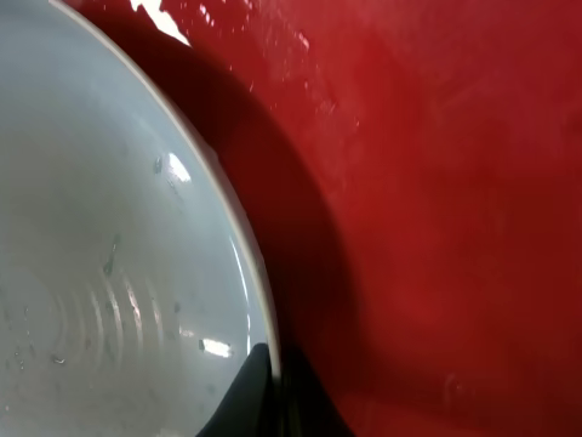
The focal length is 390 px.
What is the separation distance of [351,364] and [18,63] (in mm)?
117

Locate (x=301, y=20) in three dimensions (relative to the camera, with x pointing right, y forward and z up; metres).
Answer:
(0.002, 0.081, 0.041)

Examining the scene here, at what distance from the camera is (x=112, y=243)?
10.8cm

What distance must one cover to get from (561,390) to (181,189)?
0.307 ft

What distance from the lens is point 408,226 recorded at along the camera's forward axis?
0.275ft

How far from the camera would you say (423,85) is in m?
0.077

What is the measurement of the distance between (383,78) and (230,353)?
0.245 feet

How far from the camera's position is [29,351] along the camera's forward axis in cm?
12.4

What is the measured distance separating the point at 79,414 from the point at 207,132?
0.098 m

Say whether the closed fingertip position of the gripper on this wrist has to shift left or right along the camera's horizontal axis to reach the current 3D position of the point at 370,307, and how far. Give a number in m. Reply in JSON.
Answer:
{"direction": "right", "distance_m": 0.021}

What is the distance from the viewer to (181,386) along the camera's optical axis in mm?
107

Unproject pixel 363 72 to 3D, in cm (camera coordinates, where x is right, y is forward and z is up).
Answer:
(1.5, 8.0, 3.0)

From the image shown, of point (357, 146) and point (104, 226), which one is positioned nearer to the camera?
point (357, 146)

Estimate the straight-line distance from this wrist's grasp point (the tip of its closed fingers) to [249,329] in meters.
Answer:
0.010

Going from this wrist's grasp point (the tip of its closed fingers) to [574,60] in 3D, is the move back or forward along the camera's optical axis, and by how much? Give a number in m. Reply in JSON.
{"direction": "back", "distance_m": 0.026}

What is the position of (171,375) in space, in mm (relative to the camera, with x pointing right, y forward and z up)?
(-33, 108, -44)

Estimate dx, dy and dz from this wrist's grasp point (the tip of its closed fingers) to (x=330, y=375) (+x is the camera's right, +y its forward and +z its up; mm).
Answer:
(13, 2, -4)

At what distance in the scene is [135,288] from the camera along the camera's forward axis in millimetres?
108

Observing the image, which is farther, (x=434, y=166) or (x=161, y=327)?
(x=161, y=327)

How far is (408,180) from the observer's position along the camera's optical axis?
0.268ft

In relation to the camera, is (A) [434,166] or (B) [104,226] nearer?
(A) [434,166]

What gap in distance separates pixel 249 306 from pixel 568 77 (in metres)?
0.079

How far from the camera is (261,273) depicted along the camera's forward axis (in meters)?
0.095

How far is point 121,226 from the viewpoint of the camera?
0.346 ft

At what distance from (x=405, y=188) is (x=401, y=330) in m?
0.032
